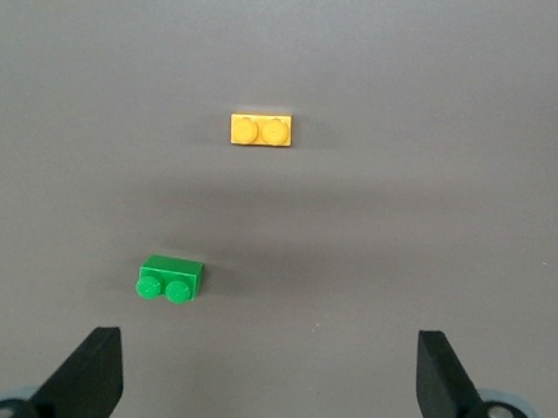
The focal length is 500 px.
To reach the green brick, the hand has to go left.
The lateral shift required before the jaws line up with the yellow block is 4.4 centimetres to the left.
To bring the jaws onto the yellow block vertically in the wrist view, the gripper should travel 5.3 centimetres up.
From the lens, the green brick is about 54.0 centimetres away.
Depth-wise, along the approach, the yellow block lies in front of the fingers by 36.4 centimetres.
